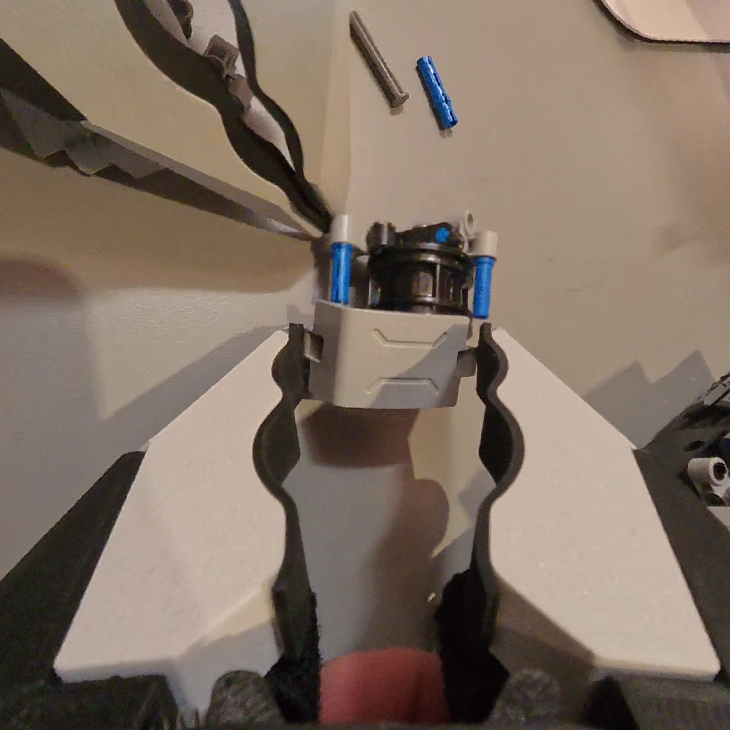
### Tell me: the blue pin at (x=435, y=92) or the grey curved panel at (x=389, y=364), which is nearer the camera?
the grey curved panel

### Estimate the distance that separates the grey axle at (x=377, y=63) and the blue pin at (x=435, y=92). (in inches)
roughly 0.8 inches

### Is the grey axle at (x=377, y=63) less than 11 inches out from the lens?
yes

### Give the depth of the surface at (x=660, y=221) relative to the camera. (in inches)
roughly 8.7 inches

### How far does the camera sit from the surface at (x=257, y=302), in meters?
roughly 0.158 meters

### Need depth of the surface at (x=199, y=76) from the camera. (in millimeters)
roughly 122 millimeters

